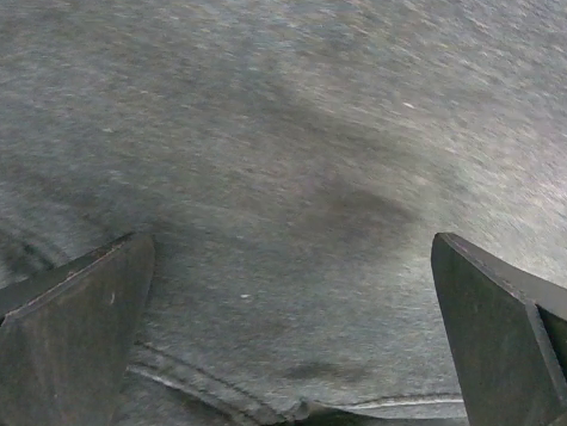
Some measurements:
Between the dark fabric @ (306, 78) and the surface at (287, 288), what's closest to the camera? dark fabric @ (306, 78)
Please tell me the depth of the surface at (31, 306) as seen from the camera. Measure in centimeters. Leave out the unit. 9.2
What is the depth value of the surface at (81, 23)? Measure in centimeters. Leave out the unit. 12.6
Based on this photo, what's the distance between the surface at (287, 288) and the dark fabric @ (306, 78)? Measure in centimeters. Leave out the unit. 7.2
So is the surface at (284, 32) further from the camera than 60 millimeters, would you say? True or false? True.
